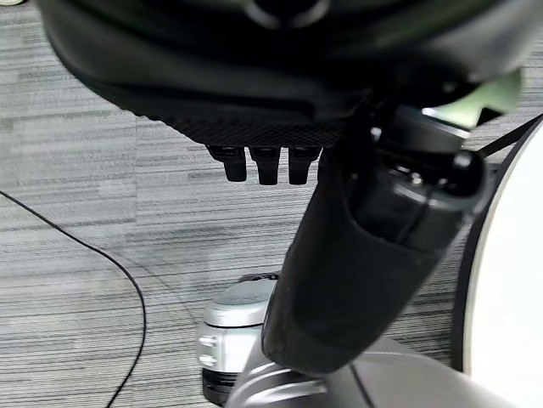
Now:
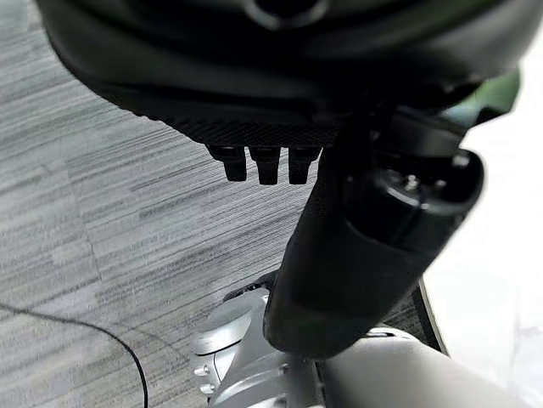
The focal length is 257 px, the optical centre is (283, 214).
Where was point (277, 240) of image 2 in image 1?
hidden
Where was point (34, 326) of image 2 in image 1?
[62, 244]
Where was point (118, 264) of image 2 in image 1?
[154, 213]
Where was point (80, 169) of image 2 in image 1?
hidden
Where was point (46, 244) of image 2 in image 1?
[97, 174]
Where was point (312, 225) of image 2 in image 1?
on the gripper
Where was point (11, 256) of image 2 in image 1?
[63, 174]
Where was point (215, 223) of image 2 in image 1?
[253, 205]
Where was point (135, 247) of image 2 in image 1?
[174, 203]
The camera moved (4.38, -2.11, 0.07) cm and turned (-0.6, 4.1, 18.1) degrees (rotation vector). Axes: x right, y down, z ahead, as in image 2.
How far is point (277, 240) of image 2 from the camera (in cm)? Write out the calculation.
In image 1: hidden, so can't triangulate
Depth by eye ~ 63.2 cm
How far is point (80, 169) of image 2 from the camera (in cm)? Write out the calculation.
In image 1: hidden, so can't triangulate
Depth by eye ~ 63.6 cm
